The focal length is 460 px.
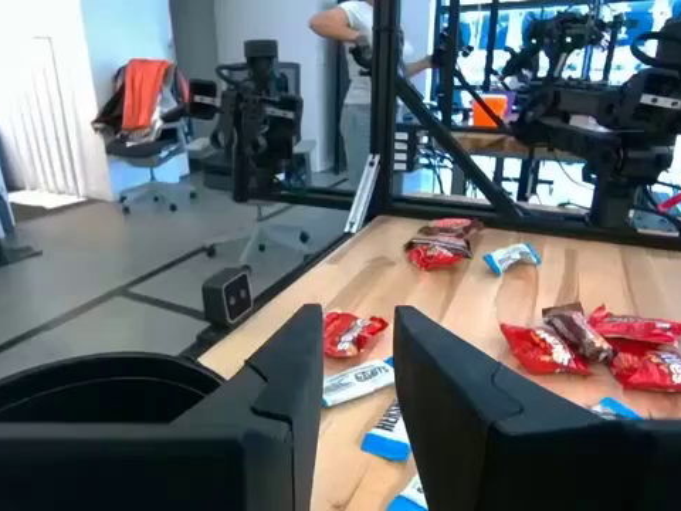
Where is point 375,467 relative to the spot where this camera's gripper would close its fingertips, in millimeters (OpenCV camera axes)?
(16, 122, 197)

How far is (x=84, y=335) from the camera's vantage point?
2058 millimetres

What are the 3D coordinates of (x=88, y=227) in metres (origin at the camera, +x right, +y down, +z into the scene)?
(-1.947, -0.214, 3.480)

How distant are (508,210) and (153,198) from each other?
399.0cm

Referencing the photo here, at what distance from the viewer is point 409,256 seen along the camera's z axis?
2.080 ft

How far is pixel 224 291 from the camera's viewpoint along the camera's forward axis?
0.445 m

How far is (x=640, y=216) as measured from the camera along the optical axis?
0.719m

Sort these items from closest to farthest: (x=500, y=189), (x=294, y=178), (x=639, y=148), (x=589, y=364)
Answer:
1. (x=589, y=364)
2. (x=639, y=148)
3. (x=500, y=189)
4. (x=294, y=178)

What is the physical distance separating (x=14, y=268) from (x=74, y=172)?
1554mm

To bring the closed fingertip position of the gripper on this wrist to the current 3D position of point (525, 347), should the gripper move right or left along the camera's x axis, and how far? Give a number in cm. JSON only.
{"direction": "right", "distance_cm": 15.6}

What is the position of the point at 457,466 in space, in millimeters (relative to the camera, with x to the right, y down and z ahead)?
(18, 33, 73)

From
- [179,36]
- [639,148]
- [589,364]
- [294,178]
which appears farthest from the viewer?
[179,36]

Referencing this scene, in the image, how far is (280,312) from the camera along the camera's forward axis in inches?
19.61

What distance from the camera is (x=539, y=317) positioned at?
19.30 inches

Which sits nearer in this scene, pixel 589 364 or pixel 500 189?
pixel 589 364

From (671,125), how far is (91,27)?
13.731 feet

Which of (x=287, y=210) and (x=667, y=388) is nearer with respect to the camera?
(x=667, y=388)

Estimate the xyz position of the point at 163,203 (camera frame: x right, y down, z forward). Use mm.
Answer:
(-1579, -463, 4059)

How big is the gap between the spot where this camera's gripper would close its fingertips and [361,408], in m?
0.270

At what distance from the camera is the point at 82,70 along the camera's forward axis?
3.640 metres

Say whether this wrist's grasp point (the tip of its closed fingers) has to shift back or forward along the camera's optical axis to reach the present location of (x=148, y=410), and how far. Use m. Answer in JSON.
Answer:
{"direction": "forward", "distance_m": 0.115}

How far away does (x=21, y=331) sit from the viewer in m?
2.085

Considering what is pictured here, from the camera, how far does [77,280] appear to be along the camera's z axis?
8.559ft

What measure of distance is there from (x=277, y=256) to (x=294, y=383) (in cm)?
282.6

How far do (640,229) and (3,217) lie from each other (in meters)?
3.954

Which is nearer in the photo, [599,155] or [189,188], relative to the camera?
[599,155]

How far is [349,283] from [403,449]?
27.2cm
